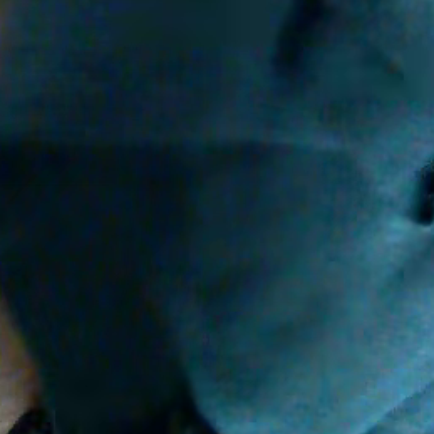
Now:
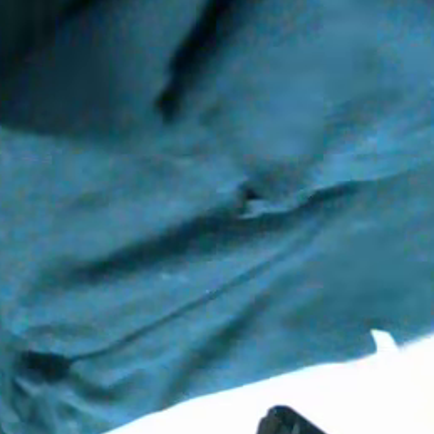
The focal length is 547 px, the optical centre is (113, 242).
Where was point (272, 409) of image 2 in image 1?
on the gripper
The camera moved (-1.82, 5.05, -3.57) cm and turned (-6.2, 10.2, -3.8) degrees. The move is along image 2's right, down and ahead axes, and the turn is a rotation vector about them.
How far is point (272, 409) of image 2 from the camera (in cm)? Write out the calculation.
In image 1: it moves with the camera, so can't triangulate
Estimated depth ≈ 8.9 cm
